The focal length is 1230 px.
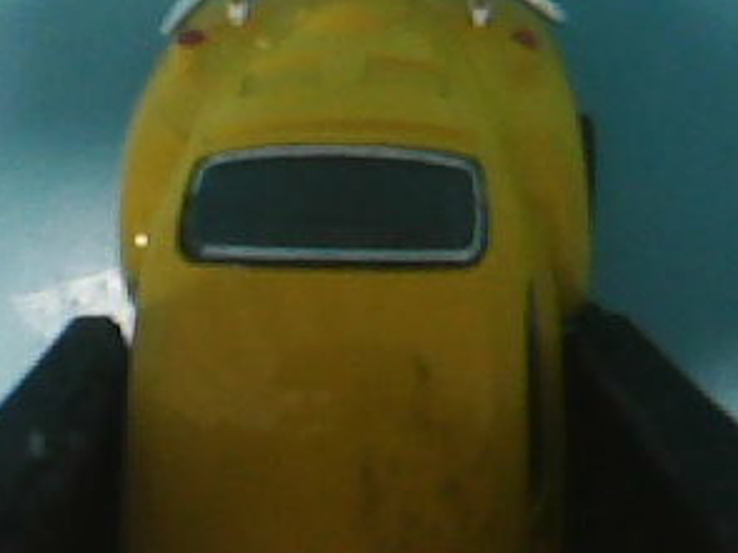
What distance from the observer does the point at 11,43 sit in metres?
0.133

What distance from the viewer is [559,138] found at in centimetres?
11.3

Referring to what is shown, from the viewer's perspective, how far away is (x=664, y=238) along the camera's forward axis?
0.135m

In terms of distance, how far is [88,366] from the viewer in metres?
0.103

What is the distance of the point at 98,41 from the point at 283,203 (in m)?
0.043

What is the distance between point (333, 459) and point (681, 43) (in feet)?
0.198

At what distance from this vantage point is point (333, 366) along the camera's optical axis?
3.86 inches

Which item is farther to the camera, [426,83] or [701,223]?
[701,223]

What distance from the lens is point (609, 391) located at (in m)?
0.099

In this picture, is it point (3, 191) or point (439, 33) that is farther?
point (3, 191)

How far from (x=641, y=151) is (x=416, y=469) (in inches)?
2.01

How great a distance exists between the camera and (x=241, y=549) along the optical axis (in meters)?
0.098

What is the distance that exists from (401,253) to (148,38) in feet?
0.157

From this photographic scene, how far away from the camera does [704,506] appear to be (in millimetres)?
82

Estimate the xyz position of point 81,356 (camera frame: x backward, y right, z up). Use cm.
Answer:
(-10.5, -2.4, -0.7)

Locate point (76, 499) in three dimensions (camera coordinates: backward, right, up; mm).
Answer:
(-89, -20, -15)

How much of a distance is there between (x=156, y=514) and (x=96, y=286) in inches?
1.96

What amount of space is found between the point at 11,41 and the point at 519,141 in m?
0.059

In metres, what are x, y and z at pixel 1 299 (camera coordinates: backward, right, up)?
(-0.143, -0.042, -0.002)

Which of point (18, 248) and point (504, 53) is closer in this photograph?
point (504, 53)

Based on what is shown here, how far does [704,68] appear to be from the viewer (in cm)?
12.9
